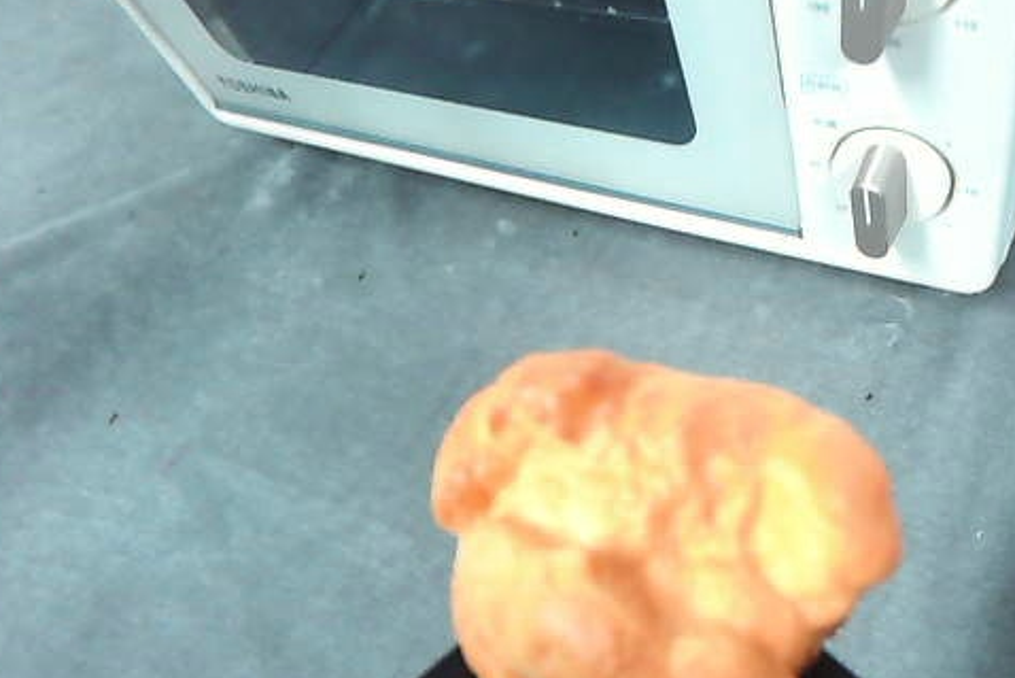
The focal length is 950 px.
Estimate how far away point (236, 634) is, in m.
0.350
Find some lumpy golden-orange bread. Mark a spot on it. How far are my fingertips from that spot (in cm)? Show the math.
Where the fingertips would meet: pixel (638, 641), depth ≈ 12.3 cm
Lumpy golden-orange bread: pixel (667, 530), depth ≈ 8.9 cm
Ahead = object depth − fingertip depth = 8.9 − 12.3 = -3.4 cm
Right of the fingertips ≈ 0.2 cm
Down from the fingertips ≈ -1.9 cm
Distance = √(ahead² + right² + down²) = √((-3.4)² + 0.2² + (-1.9)²) = 3.9 cm
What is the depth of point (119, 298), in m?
0.451
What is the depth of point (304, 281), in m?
0.429
